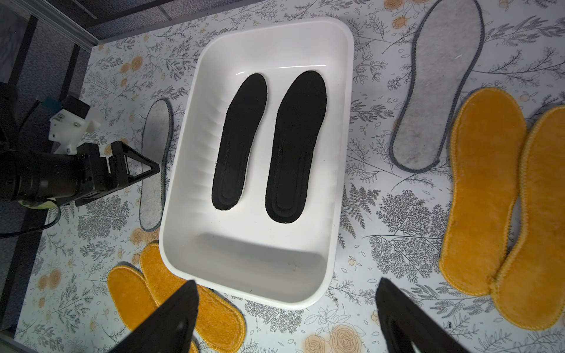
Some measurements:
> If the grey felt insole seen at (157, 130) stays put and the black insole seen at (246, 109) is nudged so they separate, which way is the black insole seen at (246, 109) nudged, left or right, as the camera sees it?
Right
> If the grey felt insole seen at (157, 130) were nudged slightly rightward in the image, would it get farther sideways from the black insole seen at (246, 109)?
No
